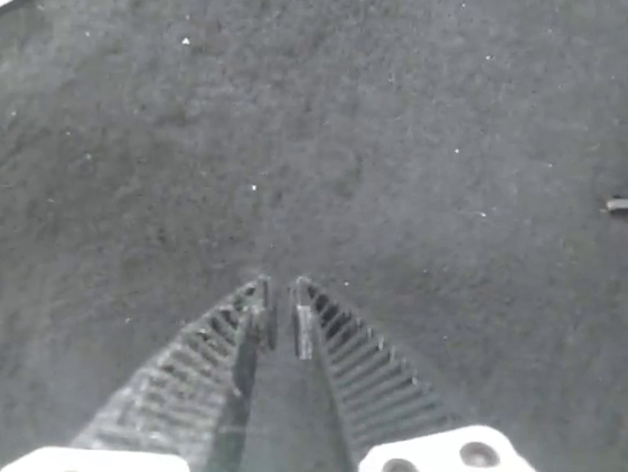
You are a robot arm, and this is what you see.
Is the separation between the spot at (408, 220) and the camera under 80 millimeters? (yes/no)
no
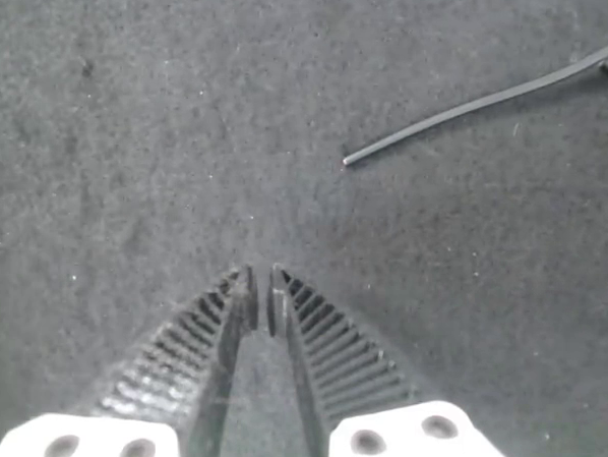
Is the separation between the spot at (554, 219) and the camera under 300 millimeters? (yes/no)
yes
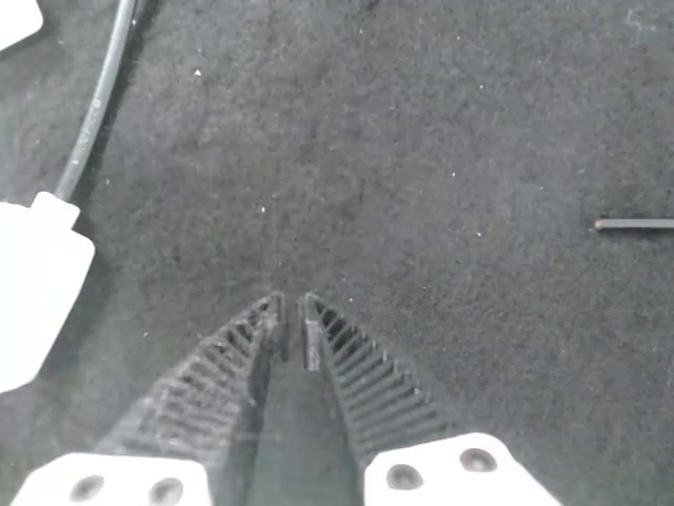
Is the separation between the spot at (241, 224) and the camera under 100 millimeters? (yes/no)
no
